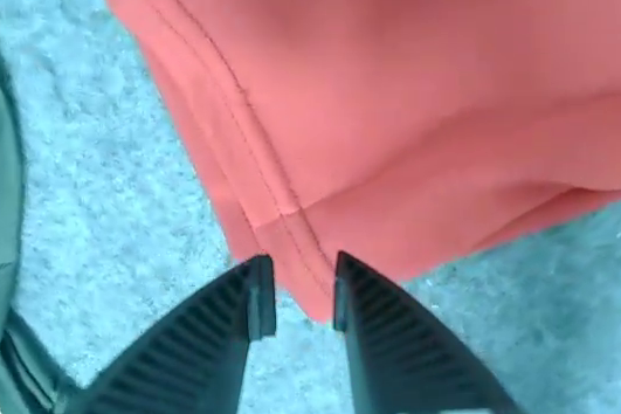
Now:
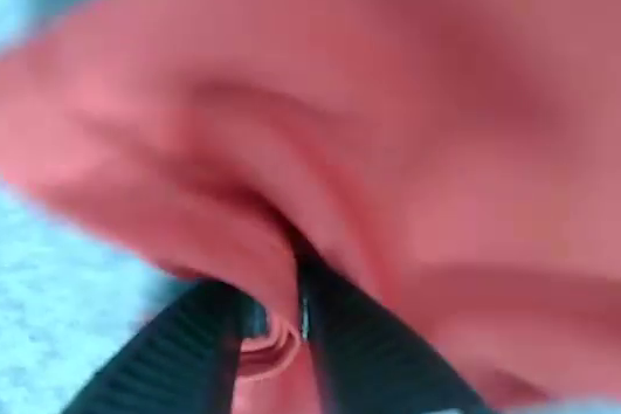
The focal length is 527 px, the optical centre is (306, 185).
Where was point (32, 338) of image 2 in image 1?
[172, 237]
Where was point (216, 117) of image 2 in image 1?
[265, 0]
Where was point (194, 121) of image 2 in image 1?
[251, 6]
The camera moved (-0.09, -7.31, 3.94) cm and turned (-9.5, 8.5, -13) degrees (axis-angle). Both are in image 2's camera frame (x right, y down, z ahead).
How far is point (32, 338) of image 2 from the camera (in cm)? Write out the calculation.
Same point in image 1: (172, 237)
Lens distortion: small
Corrected for the turn = (172, 237) rotated by (9.5, -8.5, 13) degrees = (86, 108)
Disparity in y = 108 − 338 = -230 px
Pixels from centre = 108 − 185 = -77 px
Depth = (focal length × move down − pixels from centre × move ahead) ÷ disparity = (527 × (-7.31) − (-77) × 3.94) ÷ (-230) = (-3852.37 − (-303.38)) ÷ (-230) = -3548.99 ÷ (-230) = 15.4 cm
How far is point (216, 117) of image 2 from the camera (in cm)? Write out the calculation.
Same point in image 1: (265, 0)
Lens distortion: small
Corrected for the turn = (265, 0) rotated by (9.5, -8.5, 13) degrees = (237, -123)
Disparity in y = -123 − 117 = -240 px
Pixels from centre = -123 − 185 = -308 px
Depth = (focal length × move down − pixels from centre × move ahead) ÷ disparity = (527 × (-7.31) − (-308) × 3.94) ÷ (-240) = (-3852.37 − (-1213.52)) ÷ (-240) = -2638.85 ÷ (-240) = 11.0 cm
